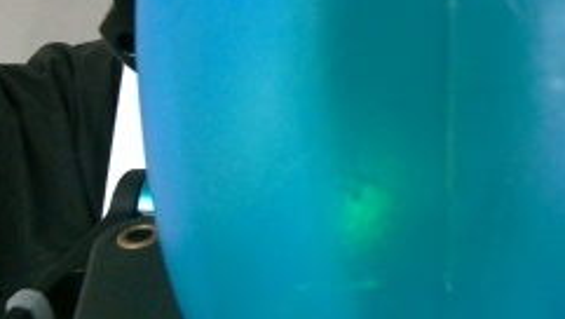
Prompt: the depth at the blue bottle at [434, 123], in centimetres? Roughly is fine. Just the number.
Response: 5

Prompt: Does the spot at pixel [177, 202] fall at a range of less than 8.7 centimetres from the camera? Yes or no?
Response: Yes.

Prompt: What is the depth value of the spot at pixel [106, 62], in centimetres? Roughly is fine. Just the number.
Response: 42

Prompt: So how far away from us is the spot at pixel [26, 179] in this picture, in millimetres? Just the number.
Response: 376

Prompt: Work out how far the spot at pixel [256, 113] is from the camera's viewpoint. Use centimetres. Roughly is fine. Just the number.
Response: 5

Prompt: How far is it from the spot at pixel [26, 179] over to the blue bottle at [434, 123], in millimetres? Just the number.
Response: 379

